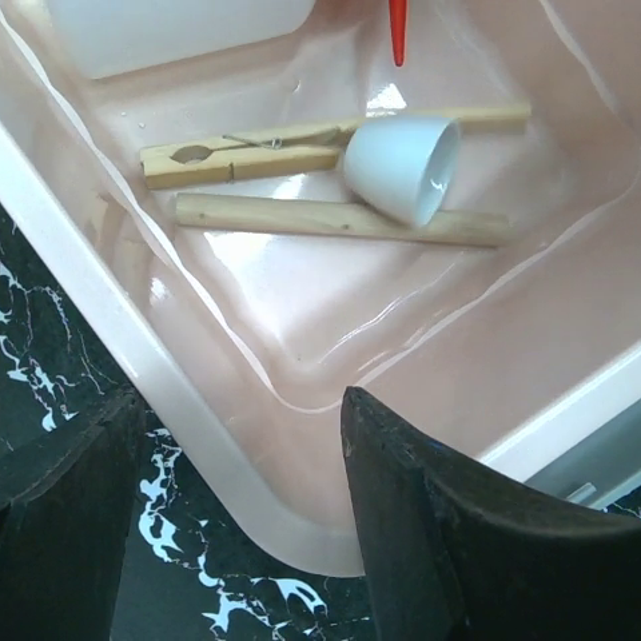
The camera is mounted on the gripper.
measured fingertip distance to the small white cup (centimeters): 14.2
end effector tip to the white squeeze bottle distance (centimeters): 16.8
